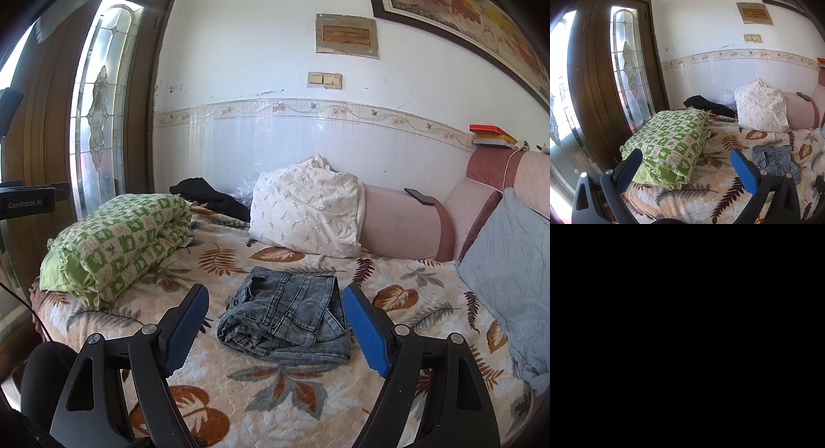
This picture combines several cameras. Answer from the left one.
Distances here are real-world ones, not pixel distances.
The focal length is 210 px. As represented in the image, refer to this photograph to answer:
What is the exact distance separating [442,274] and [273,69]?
117.1 centimetres

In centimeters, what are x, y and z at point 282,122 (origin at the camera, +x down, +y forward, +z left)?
(-51.9, 93.8, -4.2)

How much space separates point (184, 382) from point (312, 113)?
106.2 centimetres

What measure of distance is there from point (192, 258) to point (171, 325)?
537 millimetres

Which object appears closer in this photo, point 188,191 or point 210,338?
point 210,338

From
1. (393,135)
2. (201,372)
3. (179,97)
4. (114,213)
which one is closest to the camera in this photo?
(201,372)

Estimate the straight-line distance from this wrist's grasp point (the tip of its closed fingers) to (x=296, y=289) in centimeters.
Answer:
29.7

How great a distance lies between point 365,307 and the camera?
0.311ft

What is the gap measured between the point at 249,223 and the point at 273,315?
1.695 feet

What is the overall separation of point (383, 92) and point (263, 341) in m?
1.077

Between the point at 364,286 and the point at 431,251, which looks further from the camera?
the point at 431,251

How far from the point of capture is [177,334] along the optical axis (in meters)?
0.074

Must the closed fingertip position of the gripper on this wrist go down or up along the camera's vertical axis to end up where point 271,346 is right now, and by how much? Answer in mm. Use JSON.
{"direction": "down", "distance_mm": 149}

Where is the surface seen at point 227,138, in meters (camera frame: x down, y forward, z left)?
(-0.487, 1.040, 0.241)

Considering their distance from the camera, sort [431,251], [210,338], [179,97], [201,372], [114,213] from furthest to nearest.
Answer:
[179,97]
[431,251]
[114,213]
[210,338]
[201,372]

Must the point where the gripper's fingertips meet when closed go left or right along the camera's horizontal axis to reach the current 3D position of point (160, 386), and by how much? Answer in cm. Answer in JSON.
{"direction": "left", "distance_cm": 3.7}

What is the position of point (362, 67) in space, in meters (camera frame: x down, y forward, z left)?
(-0.782, 0.727, -0.428)

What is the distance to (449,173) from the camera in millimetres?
751

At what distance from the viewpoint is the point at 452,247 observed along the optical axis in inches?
24.40

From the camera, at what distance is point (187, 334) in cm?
8.3

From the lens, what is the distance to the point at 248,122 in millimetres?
984

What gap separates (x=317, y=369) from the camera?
0.278 m

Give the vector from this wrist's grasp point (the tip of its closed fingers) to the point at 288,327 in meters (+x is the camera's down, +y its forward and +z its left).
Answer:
(0.121, 0.183, -0.023)

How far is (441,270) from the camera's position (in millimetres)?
555

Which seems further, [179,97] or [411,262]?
[179,97]

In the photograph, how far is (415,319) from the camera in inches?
14.49

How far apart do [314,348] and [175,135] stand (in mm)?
1328
